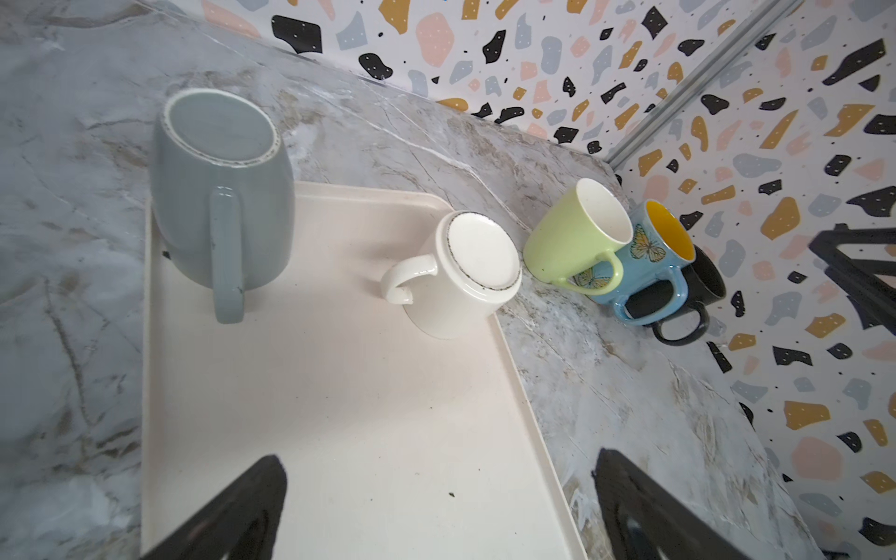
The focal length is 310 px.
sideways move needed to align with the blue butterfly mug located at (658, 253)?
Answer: 240 millimetres to the right.
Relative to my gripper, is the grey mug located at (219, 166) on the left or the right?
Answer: Left.
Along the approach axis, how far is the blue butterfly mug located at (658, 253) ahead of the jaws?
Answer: 267 millimetres.
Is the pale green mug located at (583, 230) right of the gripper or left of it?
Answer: Right.
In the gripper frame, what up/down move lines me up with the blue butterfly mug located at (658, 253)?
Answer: 34 millimetres down.
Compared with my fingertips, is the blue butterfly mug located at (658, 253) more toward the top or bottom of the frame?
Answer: Top.
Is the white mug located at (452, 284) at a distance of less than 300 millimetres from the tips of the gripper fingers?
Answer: Yes.
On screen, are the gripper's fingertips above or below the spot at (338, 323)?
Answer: Below.
